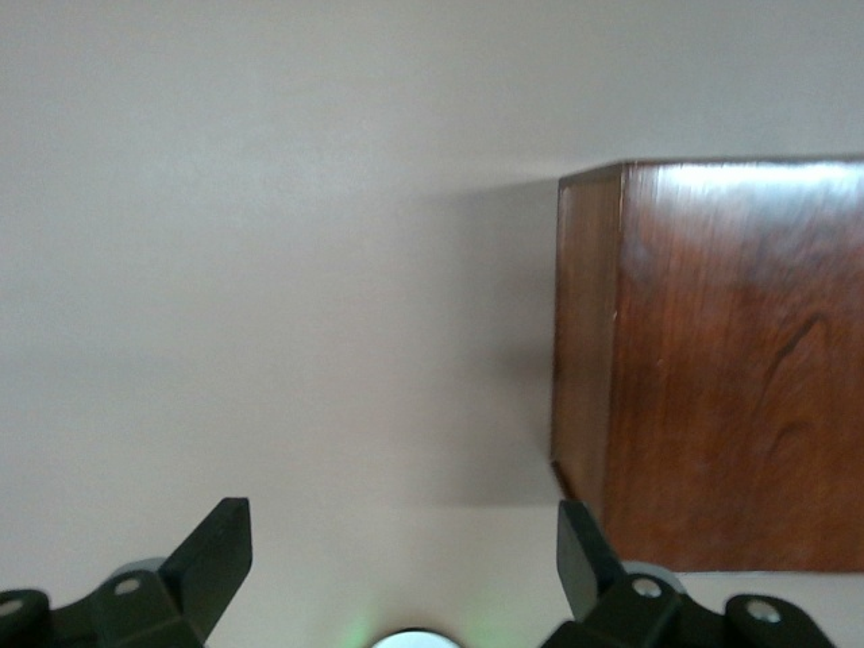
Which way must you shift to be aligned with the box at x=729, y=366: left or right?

Going by the photo, right.

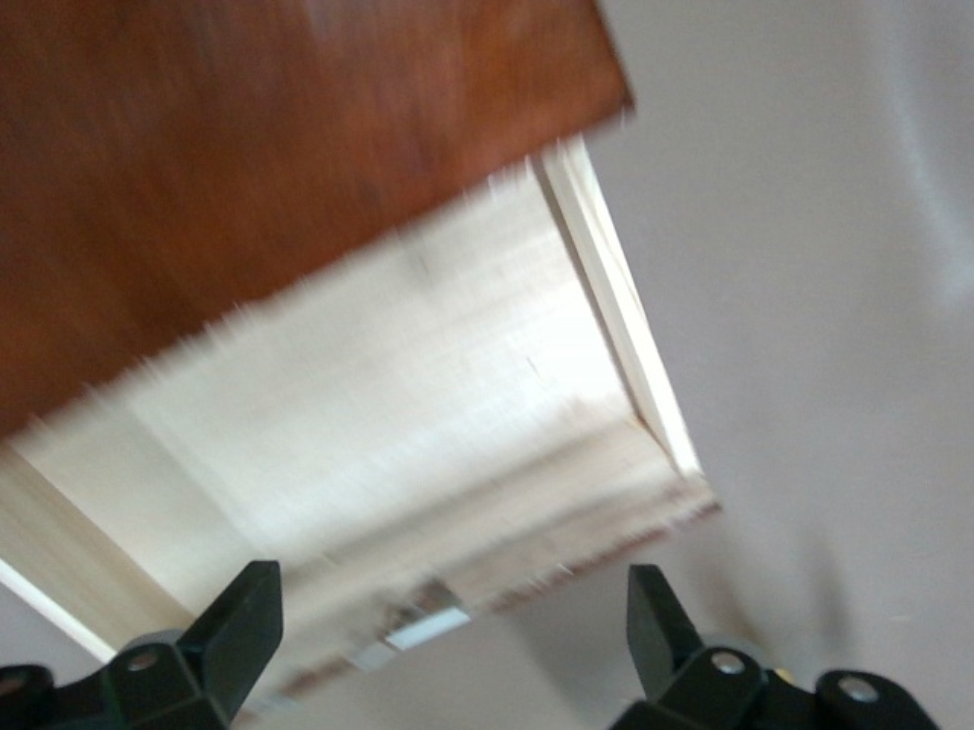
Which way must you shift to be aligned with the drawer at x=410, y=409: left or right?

Going by the photo, left.

